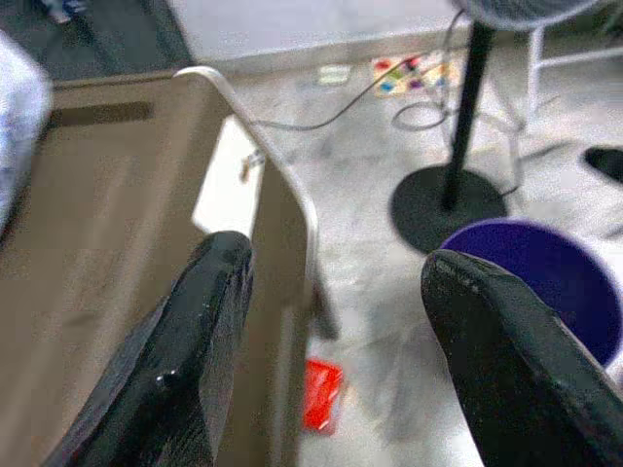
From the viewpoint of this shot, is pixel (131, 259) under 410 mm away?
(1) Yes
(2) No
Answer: 1
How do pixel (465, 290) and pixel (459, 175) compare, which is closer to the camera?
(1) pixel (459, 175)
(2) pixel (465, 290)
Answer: 2
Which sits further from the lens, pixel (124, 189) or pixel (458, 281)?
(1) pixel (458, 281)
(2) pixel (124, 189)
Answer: 2
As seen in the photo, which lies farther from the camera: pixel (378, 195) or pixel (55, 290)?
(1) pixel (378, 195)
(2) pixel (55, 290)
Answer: 1
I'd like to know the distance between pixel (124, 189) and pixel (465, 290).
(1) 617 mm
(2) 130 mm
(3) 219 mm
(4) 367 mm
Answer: 3
